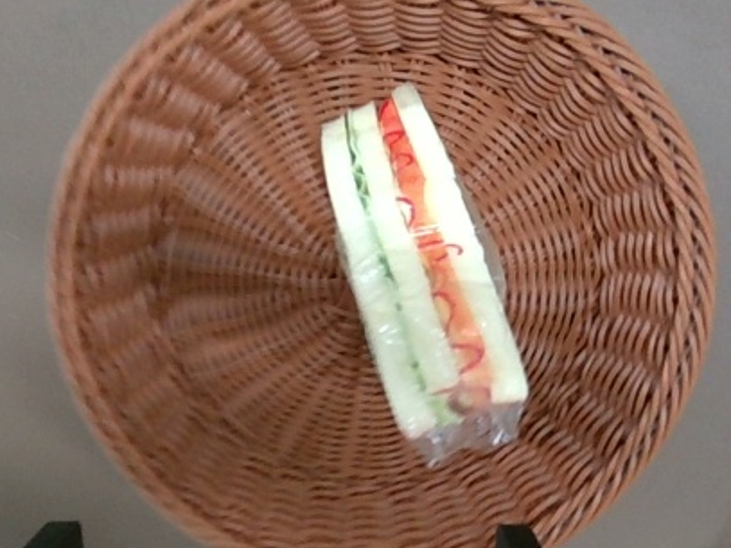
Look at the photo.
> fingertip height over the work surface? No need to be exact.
The drop is 21 cm.
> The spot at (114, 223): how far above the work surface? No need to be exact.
It's 3 cm up.
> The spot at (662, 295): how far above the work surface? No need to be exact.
Its height is 5 cm.
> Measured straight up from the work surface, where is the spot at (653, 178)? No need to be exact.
Its height is 5 cm.
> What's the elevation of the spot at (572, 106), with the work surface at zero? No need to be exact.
It's 3 cm up.
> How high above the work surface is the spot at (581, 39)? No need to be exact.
It's 6 cm up.
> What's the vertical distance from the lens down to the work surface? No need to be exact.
The camera is at 35 cm.
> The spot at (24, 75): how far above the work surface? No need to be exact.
It's 0 cm up.
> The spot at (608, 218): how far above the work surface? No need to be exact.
It's 2 cm up.
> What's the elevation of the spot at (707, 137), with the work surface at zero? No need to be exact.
It's 0 cm up.
